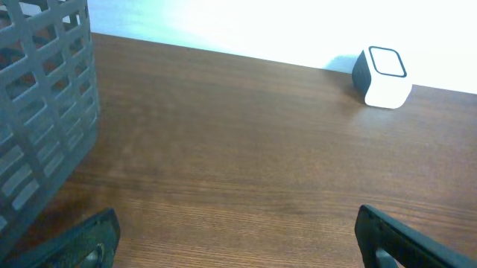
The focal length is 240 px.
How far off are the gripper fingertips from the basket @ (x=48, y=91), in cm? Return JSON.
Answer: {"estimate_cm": 21.3}
